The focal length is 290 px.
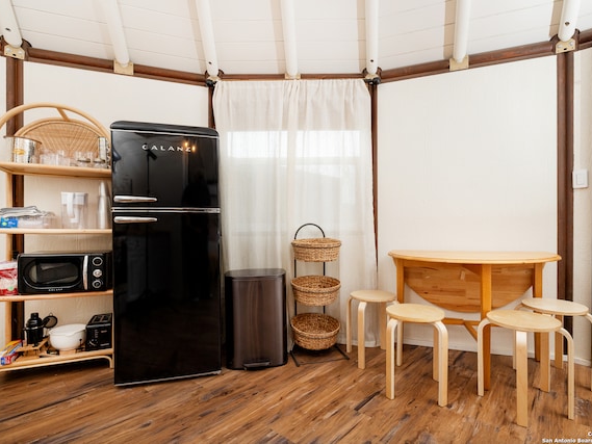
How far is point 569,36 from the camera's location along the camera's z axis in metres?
1.98

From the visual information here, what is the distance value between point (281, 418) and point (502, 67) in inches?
114

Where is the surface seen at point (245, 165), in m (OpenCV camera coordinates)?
(-0.43, -0.48, 2.42)

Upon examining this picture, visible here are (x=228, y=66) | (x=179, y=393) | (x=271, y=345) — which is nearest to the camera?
(x=179, y=393)

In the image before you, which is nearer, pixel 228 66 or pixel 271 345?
pixel 271 345

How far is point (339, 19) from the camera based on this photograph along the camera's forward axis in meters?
2.26

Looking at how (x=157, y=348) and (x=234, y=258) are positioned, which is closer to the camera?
(x=157, y=348)

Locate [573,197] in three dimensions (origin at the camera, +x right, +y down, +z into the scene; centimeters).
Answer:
(201, -18, 204)

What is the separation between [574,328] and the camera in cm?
204

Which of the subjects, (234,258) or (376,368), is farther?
(234,258)

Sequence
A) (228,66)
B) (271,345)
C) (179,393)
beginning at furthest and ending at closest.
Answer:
(228,66), (271,345), (179,393)

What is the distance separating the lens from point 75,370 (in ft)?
6.71

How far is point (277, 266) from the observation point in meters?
2.41

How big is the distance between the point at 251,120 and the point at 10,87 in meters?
1.76

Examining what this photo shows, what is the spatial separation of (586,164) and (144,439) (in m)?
3.20

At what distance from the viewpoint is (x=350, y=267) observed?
246cm

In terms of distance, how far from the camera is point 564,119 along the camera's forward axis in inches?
81.0

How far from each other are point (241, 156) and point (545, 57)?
7.94 feet

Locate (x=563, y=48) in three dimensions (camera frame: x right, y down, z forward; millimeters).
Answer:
(1919, -1247, 2027)

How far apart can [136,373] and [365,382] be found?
4.82 feet

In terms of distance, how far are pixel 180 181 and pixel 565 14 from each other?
2.83 meters

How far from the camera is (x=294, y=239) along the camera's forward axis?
237 centimetres

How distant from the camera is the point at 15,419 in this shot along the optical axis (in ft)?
4.98
